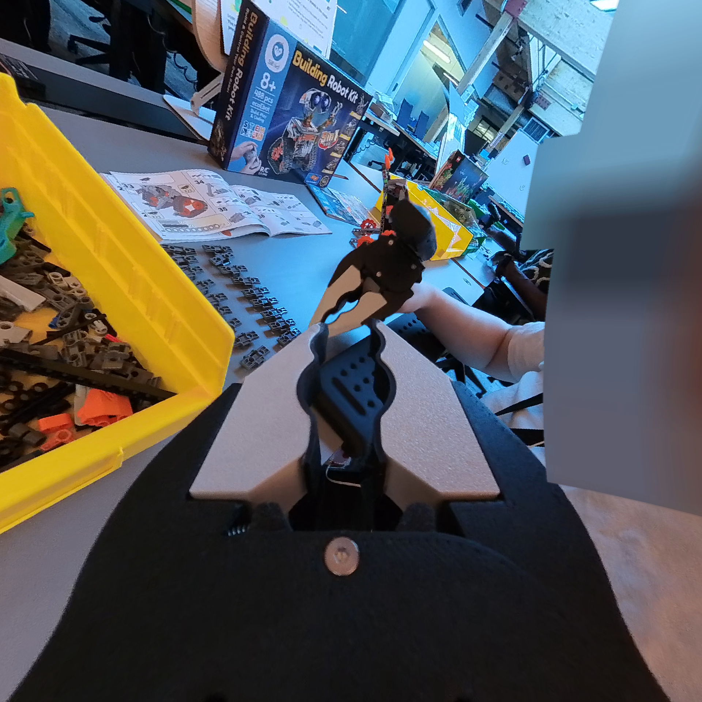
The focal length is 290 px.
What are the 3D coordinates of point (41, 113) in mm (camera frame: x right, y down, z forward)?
(-228, -175, 217)

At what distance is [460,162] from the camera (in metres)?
1.345

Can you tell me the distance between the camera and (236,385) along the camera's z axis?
9.5 cm

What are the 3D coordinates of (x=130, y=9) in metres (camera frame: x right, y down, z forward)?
(-1.048, -1.623, 1.401)

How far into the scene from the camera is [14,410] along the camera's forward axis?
7.12 inches

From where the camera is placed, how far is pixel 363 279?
36.7 centimetres

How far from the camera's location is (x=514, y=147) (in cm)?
346.2

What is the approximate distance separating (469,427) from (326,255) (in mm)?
520

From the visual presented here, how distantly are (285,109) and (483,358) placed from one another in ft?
1.876

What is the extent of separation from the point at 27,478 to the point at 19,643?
0.078m

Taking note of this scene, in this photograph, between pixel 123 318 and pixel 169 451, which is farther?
pixel 123 318

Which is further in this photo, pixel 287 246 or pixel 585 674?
pixel 287 246

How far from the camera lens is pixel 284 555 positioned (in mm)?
50

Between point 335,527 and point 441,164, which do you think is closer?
point 335,527

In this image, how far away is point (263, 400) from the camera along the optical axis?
0.288ft

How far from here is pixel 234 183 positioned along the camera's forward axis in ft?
1.761

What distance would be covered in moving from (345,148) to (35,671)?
0.877 m

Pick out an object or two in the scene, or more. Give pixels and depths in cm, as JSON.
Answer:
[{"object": "open instruction booklet", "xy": [212, 205], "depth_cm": 42.4}, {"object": "grey table", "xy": [304, 265], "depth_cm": 48.6}, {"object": "black perforated plate", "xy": [351, 383], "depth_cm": 33.7}, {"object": "upright kit box", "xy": [289, 114], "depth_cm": 55.0}, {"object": "yellow bin", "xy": [152, 289], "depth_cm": 20.5}]
